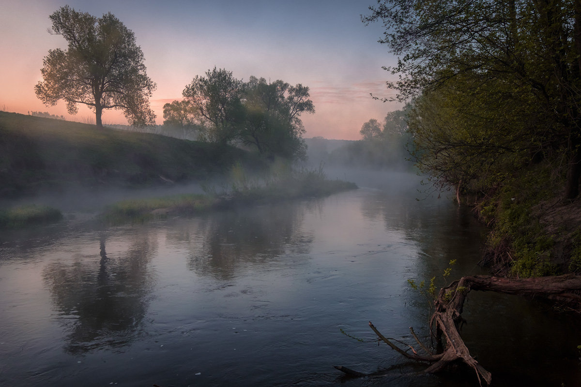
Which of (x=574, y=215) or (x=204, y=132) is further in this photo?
(x=204, y=132)

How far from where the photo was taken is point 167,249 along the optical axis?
55.2ft

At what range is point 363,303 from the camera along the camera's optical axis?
1022 centimetres

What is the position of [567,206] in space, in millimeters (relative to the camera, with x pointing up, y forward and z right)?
(-378, 10891, 7852)

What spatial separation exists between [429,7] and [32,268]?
624 inches

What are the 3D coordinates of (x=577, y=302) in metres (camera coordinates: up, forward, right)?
(-2.41, 8.48, 6.34)

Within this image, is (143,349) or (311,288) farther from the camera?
(311,288)

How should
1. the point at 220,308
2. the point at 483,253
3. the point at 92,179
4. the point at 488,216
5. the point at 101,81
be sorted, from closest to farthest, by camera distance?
the point at 220,308 → the point at 483,253 → the point at 488,216 → the point at 92,179 → the point at 101,81

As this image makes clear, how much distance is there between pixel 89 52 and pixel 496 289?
143ft

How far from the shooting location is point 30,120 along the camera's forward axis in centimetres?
3700

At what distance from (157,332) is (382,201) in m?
29.0

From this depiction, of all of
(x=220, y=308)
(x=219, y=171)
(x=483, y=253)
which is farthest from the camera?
(x=219, y=171)

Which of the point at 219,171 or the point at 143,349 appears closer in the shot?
the point at 143,349

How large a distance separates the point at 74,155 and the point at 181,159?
1331cm

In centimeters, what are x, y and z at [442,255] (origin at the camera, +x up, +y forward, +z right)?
(-241, 1501, 594)

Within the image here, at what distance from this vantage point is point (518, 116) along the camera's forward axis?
33.9ft

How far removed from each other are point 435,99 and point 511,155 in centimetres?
850

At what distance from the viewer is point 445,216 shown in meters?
24.8

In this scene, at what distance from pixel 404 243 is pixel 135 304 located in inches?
460

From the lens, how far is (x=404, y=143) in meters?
78.2

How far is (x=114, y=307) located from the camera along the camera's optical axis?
10.1m

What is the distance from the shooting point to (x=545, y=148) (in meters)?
12.0

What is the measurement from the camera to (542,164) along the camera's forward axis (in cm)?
1400
